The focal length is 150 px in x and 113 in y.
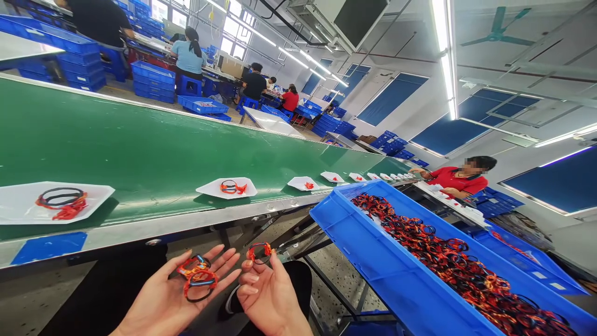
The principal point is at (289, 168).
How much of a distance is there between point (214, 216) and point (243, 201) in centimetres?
10.8

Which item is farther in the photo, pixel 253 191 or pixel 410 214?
pixel 410 214

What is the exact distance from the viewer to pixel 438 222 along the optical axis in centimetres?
50.3

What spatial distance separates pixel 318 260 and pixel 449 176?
6.351 feet

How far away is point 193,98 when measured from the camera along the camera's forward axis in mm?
2367

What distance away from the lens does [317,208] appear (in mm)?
409

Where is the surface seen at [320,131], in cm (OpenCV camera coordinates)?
(103.9, -163.7, 483.7)

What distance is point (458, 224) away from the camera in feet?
5.066

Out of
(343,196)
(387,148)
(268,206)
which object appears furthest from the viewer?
(387,148)

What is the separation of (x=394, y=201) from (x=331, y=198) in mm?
392

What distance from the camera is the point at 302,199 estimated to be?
0.542 metres

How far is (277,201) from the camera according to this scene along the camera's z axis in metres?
0.410

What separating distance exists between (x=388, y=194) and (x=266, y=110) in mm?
2924

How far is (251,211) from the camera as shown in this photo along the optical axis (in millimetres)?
344

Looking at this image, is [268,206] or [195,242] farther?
[195,242]

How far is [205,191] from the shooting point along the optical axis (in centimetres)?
33.3

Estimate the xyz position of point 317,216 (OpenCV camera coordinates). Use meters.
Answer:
(0.080, 0.174, 0.409)

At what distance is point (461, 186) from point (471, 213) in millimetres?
487

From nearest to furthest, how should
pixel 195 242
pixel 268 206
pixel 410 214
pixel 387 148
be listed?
pixel 268 206, pixel 410 214, pixel 195 242, pixel 387 148

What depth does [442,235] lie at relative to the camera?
1.675ft

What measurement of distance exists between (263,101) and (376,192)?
4.605 metres

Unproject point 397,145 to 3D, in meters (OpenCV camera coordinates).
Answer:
(4.853, -1.433, 6.543)

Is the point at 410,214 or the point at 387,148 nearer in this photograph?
the point at 410,214
